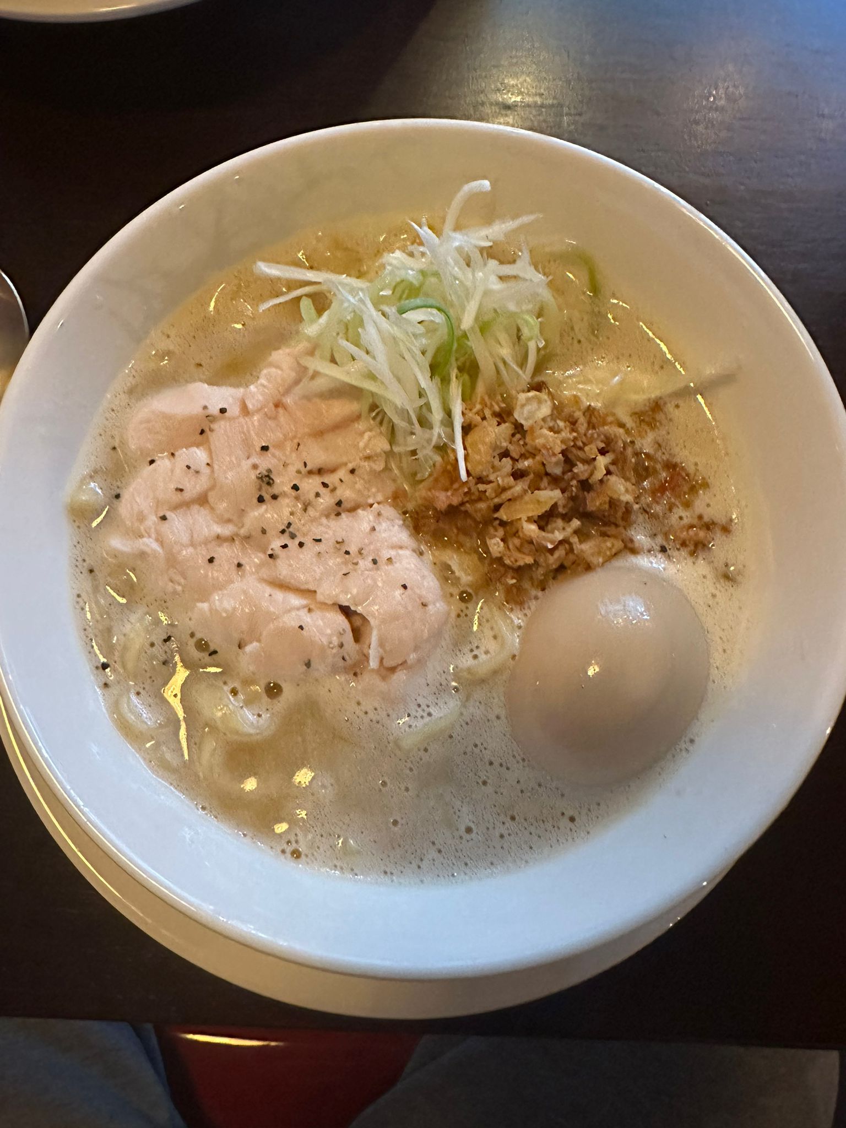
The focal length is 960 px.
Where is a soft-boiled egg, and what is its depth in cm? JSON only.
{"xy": [606, 676], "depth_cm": 22.1}
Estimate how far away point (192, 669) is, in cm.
23.5
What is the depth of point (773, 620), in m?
0.23
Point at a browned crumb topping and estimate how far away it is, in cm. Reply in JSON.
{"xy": [558, 489], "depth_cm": 23.7}
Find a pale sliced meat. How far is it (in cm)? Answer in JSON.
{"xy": [276, 526], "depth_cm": 24.2}
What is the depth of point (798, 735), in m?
0.21
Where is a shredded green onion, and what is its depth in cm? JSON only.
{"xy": [429, 330], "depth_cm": 24.5}
